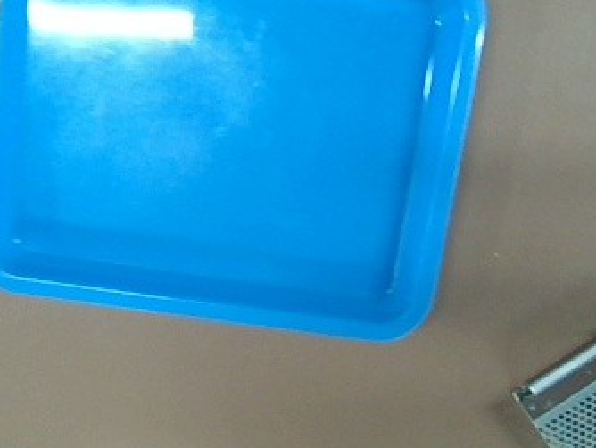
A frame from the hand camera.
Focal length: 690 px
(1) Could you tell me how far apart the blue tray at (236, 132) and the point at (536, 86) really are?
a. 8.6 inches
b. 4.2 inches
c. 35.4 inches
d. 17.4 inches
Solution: a
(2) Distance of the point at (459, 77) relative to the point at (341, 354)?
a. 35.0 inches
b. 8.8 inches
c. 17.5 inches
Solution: b
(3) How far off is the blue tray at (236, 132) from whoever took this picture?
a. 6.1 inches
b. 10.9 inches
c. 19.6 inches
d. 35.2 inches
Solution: c
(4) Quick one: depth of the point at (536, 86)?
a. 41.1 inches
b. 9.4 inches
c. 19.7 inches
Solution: c
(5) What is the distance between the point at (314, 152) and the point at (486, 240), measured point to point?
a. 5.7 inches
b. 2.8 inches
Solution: a
